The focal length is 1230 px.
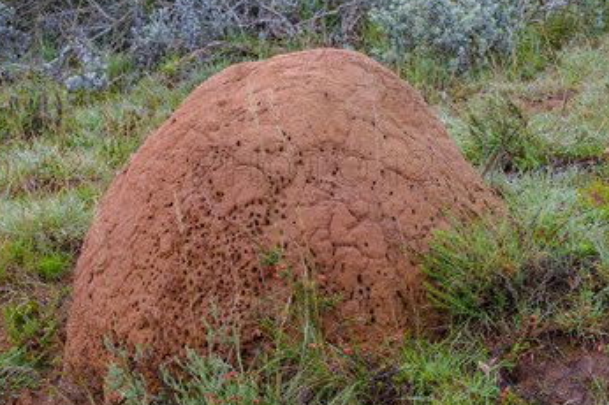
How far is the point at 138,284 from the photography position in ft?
14.4

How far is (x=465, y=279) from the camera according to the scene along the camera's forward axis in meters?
4.30

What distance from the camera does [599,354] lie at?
13.7 feet

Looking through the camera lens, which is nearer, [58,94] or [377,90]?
[377,90]

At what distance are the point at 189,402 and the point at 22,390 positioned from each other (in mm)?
964

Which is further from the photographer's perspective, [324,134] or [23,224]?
[23,224]

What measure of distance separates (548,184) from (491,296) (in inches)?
43.8

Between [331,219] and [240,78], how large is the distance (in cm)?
81

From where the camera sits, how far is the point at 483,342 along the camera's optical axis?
13.9 feet

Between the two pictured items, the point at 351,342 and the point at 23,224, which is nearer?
the point at 351,342

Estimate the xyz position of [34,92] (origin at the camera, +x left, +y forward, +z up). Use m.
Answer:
(1.57, 7.25, 0.64)

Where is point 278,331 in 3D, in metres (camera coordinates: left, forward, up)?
(0.08, 4.11, -0.43)

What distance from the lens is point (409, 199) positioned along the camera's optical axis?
4.41 metres

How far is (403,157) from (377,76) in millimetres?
417

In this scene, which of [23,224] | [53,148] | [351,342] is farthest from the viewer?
[53,148]

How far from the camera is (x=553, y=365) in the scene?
4172 millimetres

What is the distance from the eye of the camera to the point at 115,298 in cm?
442

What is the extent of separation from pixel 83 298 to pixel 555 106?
10.0ft

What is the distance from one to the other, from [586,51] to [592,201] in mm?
2302

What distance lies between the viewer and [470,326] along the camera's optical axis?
431cm

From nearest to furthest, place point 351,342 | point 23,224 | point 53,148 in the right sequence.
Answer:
1. point 351,342
2. point 23,224
3. point 53,148

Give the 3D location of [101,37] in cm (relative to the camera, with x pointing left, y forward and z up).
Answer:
(134, 821, 108)

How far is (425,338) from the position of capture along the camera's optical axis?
14.0 feet
